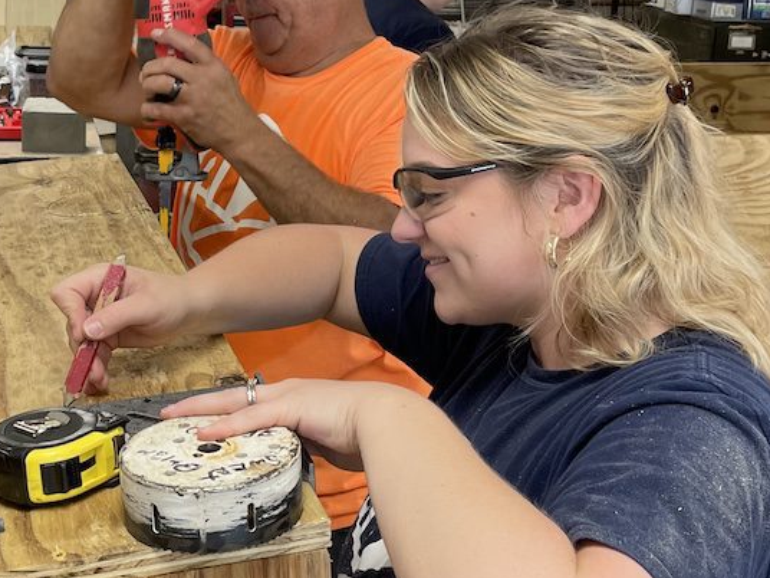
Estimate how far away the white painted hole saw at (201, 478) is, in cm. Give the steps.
Edges: (120, 483), (305, 483)
Real span ≈ 10.5 cm
Span in pixels = 305 - 120 = 185 px
Focal length ≈ 1240 px
Depth = focal length * real span / span in pixels = 1240 * 10.5 / 185 = 70.4 cm
